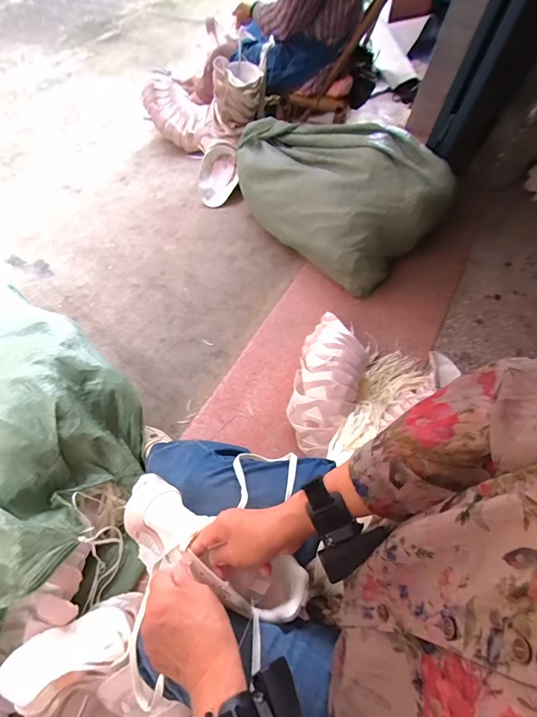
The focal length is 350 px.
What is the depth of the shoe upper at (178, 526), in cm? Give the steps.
Edge pixels: (125, 506), (301, 611)
True size ≈ 24.6 cm
Size in the image = √((301 - 125)² + (611 - 506)²) = 205 px
Depth = focal length · true size / size in the image = 350 · 24.6 / 205 = 42.0 cm
